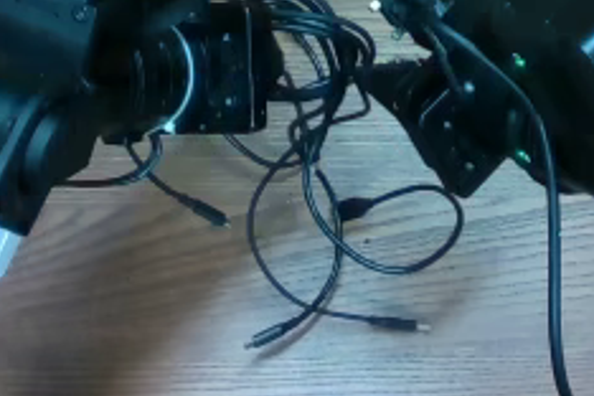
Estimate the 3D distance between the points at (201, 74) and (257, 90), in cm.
2.8
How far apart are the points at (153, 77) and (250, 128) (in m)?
0.059
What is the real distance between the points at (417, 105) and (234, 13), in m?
0.107
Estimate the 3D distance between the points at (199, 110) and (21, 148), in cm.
16.3
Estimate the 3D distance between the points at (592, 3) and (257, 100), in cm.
17.5
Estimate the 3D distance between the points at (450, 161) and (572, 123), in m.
0.106
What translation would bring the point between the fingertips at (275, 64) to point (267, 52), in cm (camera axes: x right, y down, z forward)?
-0.3, -0.8, -1.9
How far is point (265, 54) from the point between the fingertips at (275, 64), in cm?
2.4
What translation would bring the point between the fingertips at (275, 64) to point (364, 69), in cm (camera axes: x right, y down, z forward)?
5.1, 0.3, -1.1
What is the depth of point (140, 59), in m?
0.526
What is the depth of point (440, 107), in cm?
58.0
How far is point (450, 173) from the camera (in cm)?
59.5
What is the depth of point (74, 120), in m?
0.442
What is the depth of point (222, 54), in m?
0.571
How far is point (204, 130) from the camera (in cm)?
57.8
